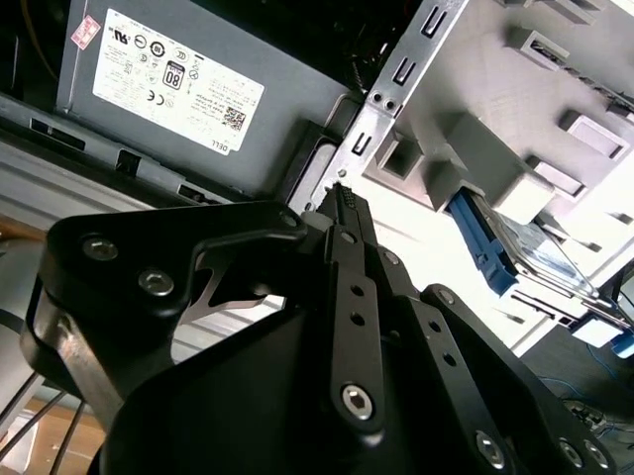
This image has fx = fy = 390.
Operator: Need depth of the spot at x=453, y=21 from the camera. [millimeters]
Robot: Its depth is about 160 mm.
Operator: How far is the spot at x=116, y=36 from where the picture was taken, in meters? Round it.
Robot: About 0.18 m.
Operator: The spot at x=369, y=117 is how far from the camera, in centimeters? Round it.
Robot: Maybe 18 cm.
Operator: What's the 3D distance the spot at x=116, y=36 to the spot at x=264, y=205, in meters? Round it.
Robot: Roughly 0.13 m in a straight line.
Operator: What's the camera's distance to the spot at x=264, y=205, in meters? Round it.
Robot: Looks like 0.11 m.
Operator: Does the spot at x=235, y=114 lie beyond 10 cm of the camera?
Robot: yep
